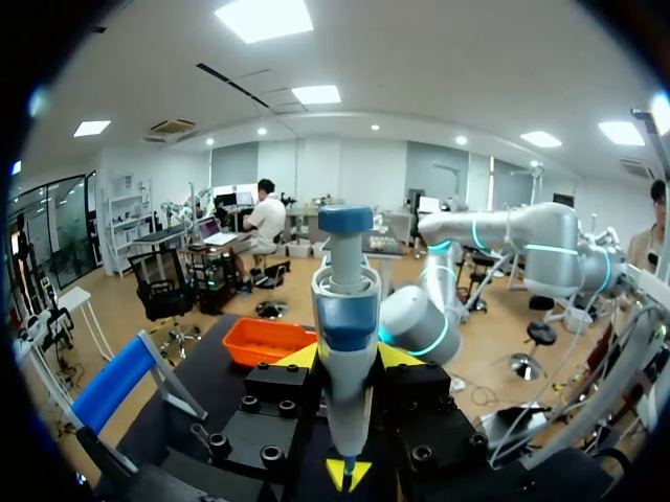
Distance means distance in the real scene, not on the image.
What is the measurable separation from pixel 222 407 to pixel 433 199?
5.41m

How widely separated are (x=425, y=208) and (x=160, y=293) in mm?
5134

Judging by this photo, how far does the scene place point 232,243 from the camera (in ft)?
6.77

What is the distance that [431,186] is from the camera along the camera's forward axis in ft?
16.25

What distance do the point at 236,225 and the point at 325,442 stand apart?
5054 millimetres

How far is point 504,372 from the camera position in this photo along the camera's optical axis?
1.38m

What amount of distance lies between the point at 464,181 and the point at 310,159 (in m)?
3.86

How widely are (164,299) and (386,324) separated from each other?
168.8cm

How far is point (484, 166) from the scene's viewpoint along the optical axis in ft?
15.04

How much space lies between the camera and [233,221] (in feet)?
15.61

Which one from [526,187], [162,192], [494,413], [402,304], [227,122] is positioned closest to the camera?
[402,304]

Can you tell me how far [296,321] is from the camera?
217.0cm

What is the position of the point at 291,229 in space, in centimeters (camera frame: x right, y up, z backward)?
(-106.2, 62.9, -419.9)

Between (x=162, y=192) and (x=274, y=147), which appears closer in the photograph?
(x=162, y=192)

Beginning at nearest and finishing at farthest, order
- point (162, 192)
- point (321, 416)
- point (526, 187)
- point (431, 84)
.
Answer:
point (321, 416) < point (431, 84) < point (162, 192) < point (526, 187)

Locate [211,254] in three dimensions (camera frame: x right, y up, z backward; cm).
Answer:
(-120.9, 6.6, -174.3)

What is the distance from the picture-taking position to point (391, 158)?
4.79 metres

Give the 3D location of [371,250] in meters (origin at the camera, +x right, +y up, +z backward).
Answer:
(0.210, 0.097, -1.883)

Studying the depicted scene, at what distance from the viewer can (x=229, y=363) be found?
599 millimetres

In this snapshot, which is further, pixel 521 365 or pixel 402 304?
pixel 521 365

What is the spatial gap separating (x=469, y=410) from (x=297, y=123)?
4819 mm

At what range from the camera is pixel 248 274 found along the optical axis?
2812 millimetres
